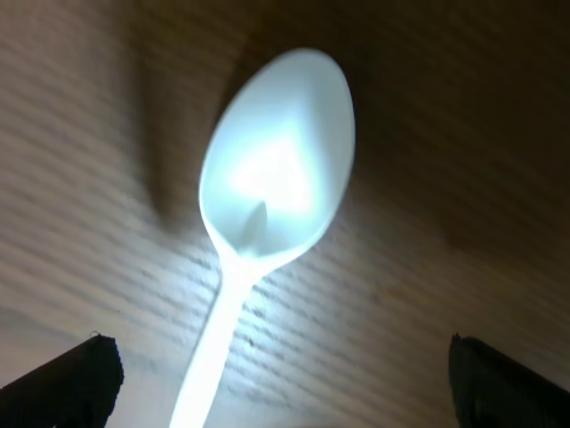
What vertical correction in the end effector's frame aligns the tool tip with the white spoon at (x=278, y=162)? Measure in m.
0.038 up
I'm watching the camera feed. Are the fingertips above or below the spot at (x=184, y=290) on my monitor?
below
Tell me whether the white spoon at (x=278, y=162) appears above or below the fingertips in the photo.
above
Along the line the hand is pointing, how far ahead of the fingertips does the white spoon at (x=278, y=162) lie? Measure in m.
0.034
